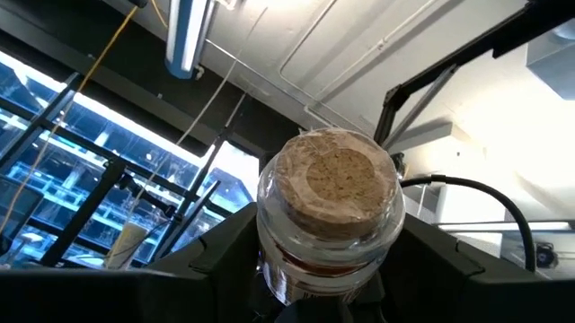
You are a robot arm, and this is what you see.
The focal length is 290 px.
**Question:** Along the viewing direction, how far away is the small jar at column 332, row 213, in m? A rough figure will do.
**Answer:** ~0.07 metres.

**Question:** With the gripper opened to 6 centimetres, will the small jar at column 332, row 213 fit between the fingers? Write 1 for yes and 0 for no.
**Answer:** 1

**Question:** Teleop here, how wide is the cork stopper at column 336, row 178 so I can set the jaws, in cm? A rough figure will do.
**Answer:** ~3 centimetres.

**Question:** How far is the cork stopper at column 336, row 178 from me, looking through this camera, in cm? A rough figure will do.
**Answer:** ~7 centimetres.

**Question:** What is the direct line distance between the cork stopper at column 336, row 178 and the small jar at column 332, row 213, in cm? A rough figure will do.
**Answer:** ~1 centimetre.

